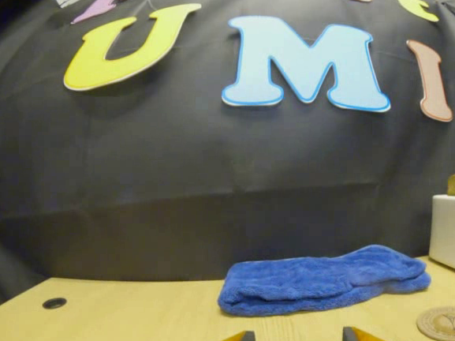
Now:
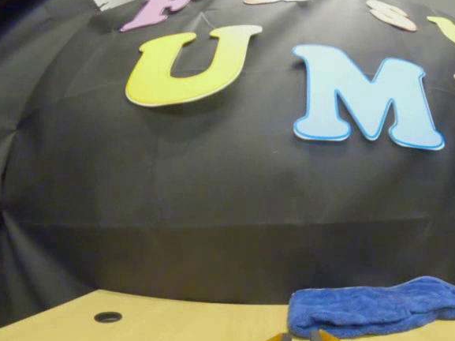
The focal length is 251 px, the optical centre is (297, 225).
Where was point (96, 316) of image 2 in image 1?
[44, 304]
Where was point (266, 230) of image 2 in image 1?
[197, 203]
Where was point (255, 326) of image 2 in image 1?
[189, 304]
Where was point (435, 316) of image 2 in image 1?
[381, 289]
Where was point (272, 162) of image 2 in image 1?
[200, 132]
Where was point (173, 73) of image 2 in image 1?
[108, 56]
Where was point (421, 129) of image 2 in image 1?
[364, 91]
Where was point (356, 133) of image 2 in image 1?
[289, 96]
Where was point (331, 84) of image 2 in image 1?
[266, 51]
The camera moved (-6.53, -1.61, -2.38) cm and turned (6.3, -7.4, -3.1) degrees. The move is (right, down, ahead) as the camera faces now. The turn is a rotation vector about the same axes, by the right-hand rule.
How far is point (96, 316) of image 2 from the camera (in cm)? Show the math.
Match in image 1: (44, 304)
Lens distortion: too large to triangulate
Depth: about 31.5 cm
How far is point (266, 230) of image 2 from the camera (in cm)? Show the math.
Match in image 1: (197, 203)
Lens distortion: too large to triangulate
Depth: about 48.1 cm
